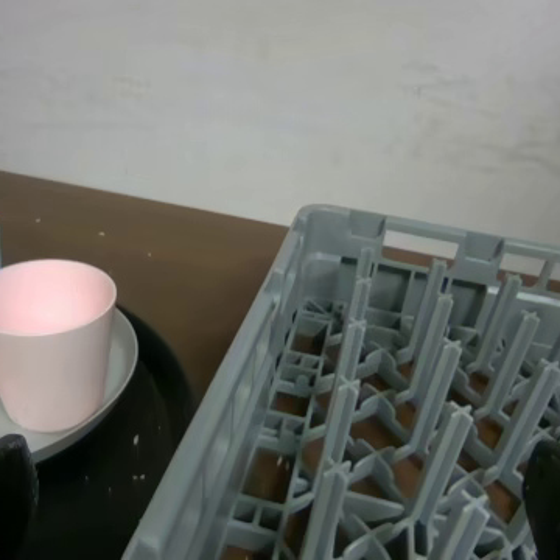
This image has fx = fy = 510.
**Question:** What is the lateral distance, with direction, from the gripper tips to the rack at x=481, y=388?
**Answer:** right by 16.0 centimeters

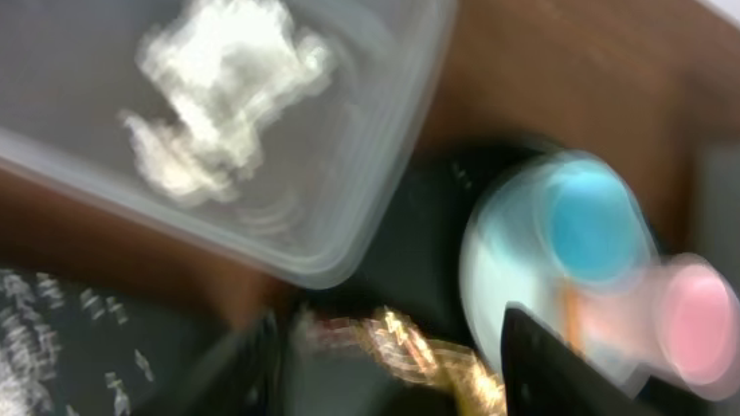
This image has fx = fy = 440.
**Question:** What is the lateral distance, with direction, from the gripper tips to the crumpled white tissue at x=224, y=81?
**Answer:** left by 10.9 centimeters

